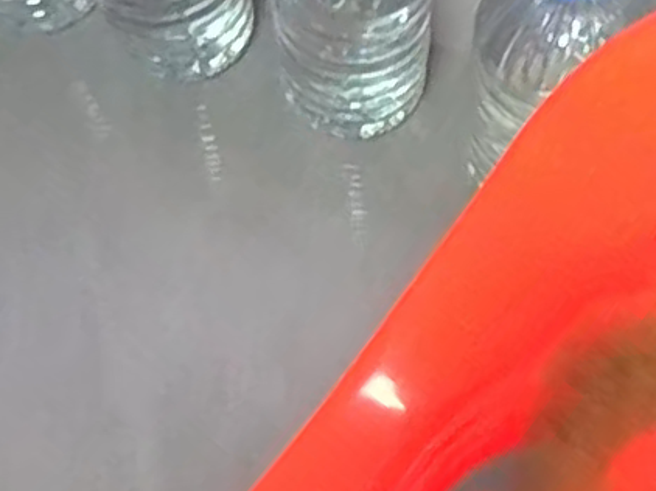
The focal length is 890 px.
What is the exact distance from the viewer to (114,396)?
4.456 feet

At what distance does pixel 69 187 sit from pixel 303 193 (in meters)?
0.425

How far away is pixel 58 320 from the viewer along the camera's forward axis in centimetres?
144.3

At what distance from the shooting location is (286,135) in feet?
4.731

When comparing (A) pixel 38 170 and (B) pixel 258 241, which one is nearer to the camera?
(B) pixel 258 241

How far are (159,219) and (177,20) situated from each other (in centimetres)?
32.7

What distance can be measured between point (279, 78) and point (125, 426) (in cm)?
57.7

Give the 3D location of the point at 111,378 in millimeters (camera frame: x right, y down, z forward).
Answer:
(-319, 193, 1370)

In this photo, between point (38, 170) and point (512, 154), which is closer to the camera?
point (512, 154)

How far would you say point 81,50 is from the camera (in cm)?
155.1

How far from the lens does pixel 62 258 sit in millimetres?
1505

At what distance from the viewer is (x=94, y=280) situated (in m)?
1.469

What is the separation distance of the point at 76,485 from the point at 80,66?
696 mm

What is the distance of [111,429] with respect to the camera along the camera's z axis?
1.338 meters

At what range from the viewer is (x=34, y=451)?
4.372ft

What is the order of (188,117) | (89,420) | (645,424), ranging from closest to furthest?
(645,424)
(89,420)
(188,117)

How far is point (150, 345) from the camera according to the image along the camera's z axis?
1.390 meters

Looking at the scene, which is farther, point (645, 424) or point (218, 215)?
point (218, 215)

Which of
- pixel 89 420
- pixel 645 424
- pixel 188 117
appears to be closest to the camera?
pixel 645 424

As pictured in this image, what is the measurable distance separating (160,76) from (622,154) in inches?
47.38

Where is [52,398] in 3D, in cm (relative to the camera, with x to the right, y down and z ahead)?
(-40.6, 22.3, 137.8)

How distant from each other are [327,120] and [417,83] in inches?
6.15

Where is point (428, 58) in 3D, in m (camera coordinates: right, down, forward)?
(0.157, -0.293, 1.363)
